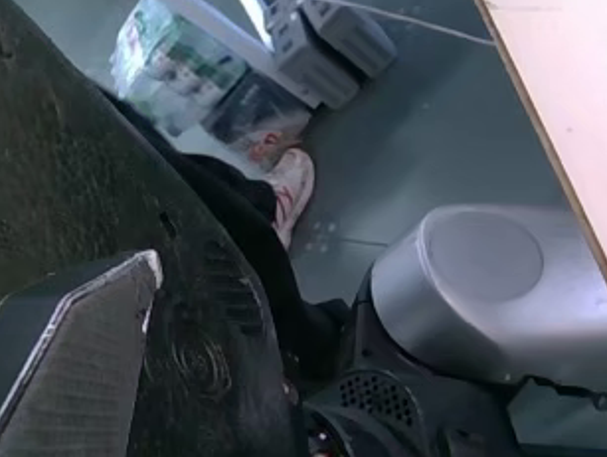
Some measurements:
Query: I'd like the distance from the camera to pixel (366, 327). A rough figure will do.
Result: Close to 41 cm.
Query: Figure out whether pixel (258, 46) or pixel (374, 285) is nearer the camera.
Result: That's pixel (374, 285).
Query: How far is pixel (526, 339) from where the picture was taken? A rough figure will do.
Result: I'd say 39 cm.
Query: Depth ordering question: pixel (513, 305) in front of pixel (590, 66) relative to the camera? True or false?
Result: false
Query: So how far away from us is pixel (606, 167) in this picture? A rough figure will do.
Result: About 21 cm from the camera.
